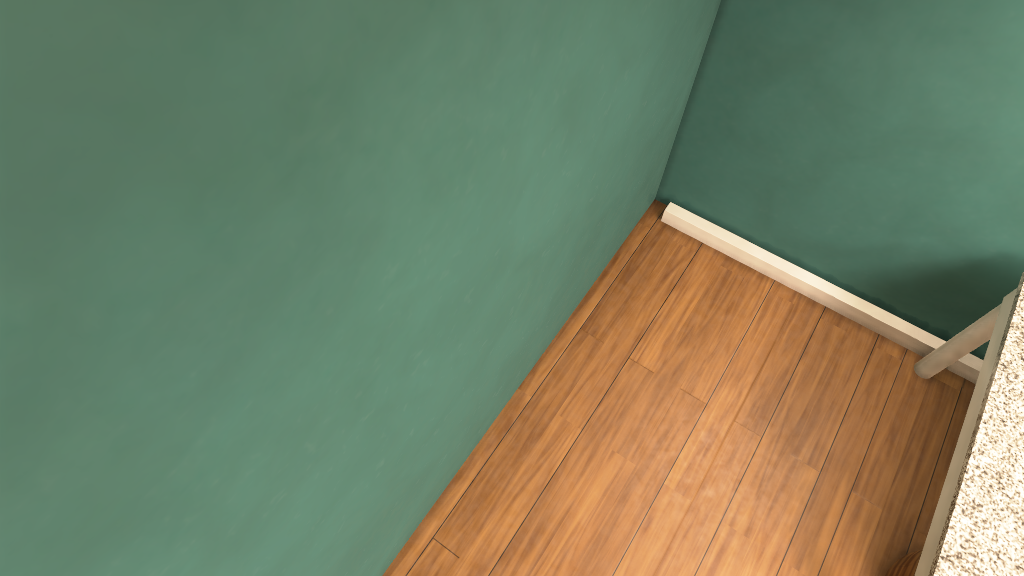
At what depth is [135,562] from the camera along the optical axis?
3.284 feet

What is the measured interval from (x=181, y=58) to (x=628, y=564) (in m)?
2.520

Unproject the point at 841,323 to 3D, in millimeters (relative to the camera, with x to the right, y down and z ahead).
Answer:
(1681, 181, 3148)

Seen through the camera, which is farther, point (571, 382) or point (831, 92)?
point (571, 382)

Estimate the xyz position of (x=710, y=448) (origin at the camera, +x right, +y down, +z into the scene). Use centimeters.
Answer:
(90.6, 73.2, 281.5)

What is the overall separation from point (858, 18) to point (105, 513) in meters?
2.598

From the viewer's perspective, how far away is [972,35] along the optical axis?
2.047m

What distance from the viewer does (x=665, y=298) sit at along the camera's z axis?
3211 millimetres

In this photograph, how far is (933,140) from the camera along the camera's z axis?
7.787 feet

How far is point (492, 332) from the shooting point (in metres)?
2.092

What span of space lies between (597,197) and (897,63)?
1.179 m

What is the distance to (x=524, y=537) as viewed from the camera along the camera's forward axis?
2614mm

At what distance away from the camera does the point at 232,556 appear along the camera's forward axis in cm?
128.6

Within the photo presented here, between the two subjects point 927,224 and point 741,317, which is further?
point 741,317

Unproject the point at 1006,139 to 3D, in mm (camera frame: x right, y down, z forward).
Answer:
(1778, -534, 2219)

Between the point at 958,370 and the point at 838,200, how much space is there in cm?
105.4

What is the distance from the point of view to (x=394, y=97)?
0.958 m

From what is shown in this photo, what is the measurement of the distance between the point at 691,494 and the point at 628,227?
1.368 meters

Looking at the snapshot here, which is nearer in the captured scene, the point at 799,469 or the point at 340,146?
the point at 340,146

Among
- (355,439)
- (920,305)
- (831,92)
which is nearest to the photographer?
(355,439)

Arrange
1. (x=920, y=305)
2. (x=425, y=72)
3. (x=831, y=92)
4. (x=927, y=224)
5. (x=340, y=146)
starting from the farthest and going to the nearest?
(x=920, y=305), (x=927, y=224), (x=831, y=92), (x=425, y=72), (x=340, y=146)

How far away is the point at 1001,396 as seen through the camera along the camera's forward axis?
6.990 feet

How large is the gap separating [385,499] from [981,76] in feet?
8.121
